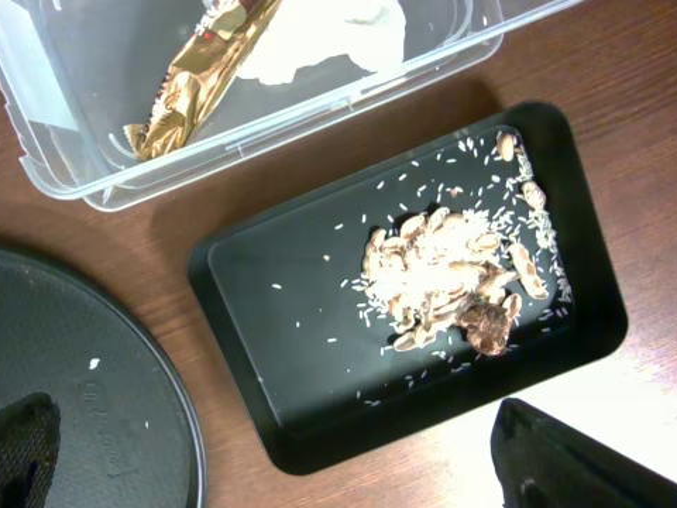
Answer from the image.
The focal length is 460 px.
* **hand lateral shift for the black rectangular tray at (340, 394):** 0.05m to the right.
* **the gold wrapper lateral side vs the fingertips:** Left.
* **forward end effector travel left to the black rectangular tray:** 0.21m.
* **the gold wrapper ahead of fingertips along the gripper's axis:** 0.23m.
